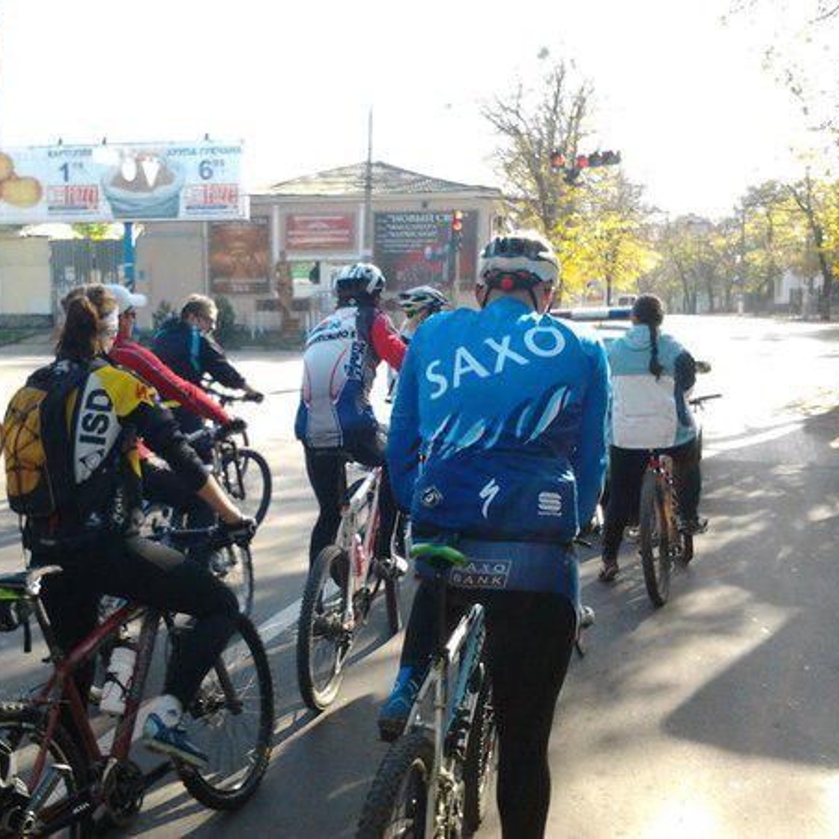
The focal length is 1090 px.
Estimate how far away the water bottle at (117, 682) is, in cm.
339.1
